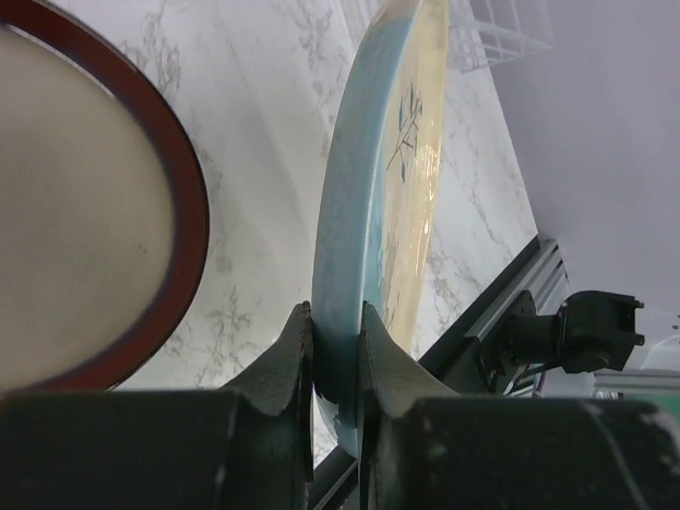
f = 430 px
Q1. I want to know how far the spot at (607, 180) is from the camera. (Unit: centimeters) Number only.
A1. 71.1

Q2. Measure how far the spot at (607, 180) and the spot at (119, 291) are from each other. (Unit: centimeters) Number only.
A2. 76.0

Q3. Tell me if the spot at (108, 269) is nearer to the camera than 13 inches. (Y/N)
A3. Y

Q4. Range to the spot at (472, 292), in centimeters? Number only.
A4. 53.6

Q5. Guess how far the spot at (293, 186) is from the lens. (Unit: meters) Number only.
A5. 0.349

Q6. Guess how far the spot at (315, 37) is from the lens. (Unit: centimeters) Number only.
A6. 39.8

